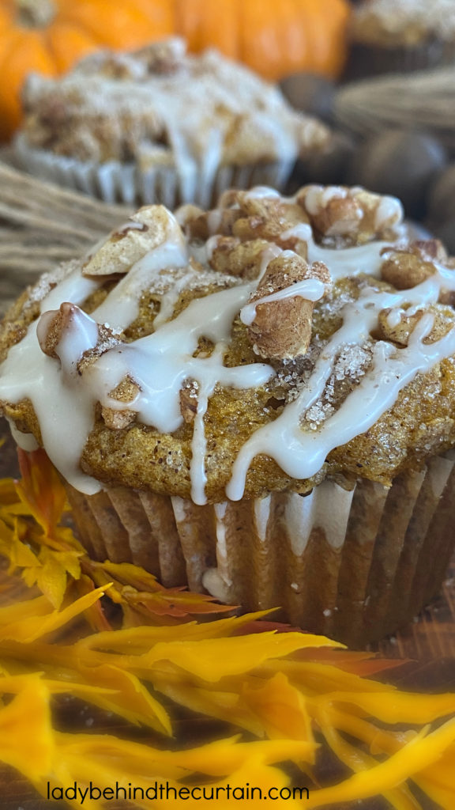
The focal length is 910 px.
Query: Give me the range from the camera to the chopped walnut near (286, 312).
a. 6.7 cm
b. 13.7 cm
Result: b.
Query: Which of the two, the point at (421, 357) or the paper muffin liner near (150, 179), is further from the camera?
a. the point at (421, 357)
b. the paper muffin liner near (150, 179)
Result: b.
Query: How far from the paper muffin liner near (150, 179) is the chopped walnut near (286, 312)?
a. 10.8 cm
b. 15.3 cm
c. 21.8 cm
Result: a.
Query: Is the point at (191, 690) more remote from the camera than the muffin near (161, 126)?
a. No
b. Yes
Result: a.
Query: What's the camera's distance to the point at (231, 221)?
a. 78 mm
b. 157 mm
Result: b.
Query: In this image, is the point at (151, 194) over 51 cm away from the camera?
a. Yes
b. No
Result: b.
